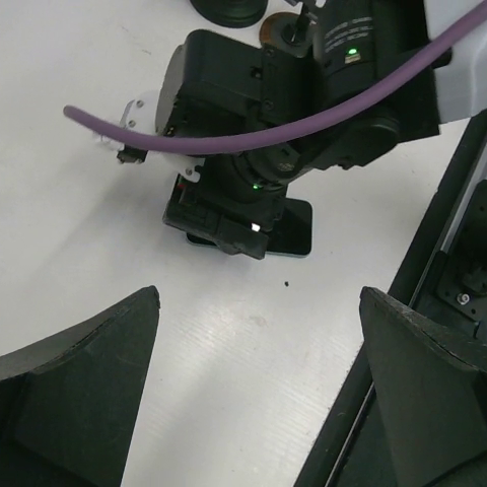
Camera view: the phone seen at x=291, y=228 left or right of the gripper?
right
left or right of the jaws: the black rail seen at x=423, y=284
right
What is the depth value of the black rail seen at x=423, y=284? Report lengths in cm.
49.1
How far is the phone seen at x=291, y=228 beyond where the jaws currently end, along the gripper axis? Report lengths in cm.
23.2
